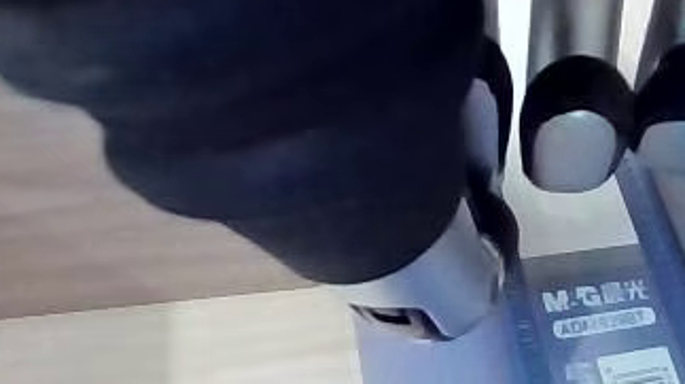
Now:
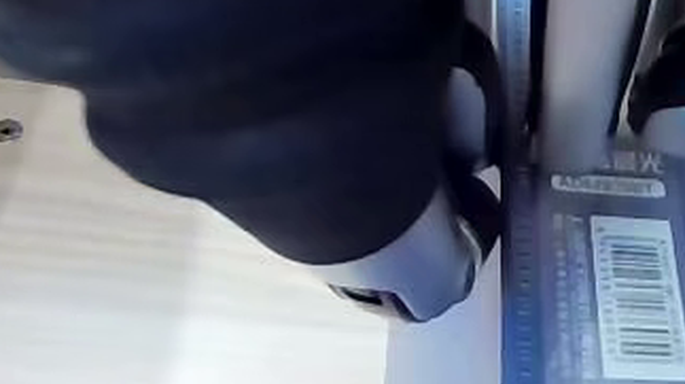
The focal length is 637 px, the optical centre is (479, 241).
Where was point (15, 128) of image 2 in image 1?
out of view
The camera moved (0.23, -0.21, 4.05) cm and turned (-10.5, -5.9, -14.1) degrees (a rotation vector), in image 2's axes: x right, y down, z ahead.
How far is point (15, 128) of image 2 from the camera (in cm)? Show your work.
Same point in image 1: out of view, so can't triangulate
Estimated depth ~ 33.5 cm
